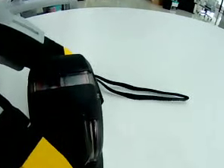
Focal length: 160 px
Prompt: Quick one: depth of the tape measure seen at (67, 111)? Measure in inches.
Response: Around 3.2 inches

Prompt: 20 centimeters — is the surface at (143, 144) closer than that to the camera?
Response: Yes

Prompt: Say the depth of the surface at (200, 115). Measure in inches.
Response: Around 7.6 inches

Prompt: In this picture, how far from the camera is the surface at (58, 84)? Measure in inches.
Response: Around 3.4 inches

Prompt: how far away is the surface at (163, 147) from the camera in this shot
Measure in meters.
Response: Around 0.151 meters

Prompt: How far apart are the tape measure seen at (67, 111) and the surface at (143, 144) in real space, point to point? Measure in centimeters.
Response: Around 10.0 centimeters

